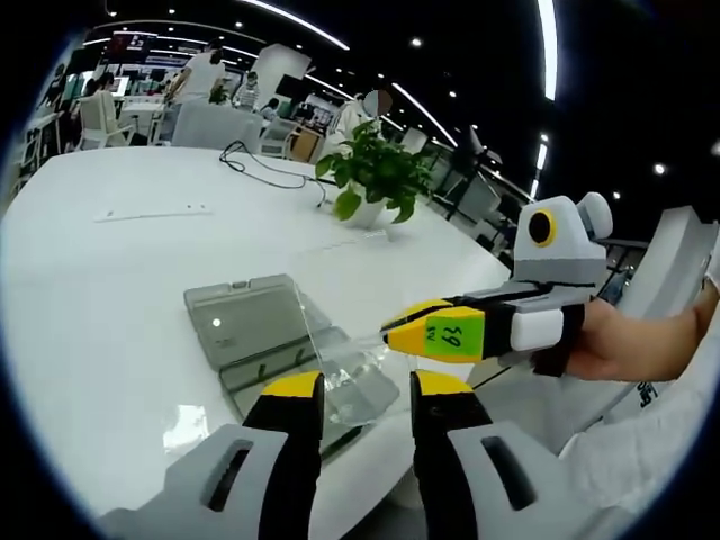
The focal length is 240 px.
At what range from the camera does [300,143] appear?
4.082 meters

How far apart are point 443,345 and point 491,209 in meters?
5.795

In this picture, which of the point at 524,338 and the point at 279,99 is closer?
the point at 524,338

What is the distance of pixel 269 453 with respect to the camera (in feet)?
0.157

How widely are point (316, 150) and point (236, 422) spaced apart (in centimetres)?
469.4

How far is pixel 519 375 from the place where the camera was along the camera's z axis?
0.907ft

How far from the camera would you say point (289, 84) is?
2.776 meters

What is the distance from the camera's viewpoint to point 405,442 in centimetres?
22.8

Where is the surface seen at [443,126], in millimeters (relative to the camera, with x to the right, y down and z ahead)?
(1826, -3295, 4582)

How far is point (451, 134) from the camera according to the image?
464.3 centimetres

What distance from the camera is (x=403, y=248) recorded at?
762 millimetres

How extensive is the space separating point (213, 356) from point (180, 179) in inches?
22.33

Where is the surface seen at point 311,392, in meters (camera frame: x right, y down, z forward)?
(-0.023, 0.053, 0.090)

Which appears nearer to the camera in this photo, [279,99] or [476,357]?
[476,357]

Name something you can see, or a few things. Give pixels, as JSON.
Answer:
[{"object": "box", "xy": [271, 377]}, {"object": "divider", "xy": [343, 358]}]

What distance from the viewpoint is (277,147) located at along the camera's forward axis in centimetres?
259.9

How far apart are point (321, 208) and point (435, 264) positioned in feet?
1.380
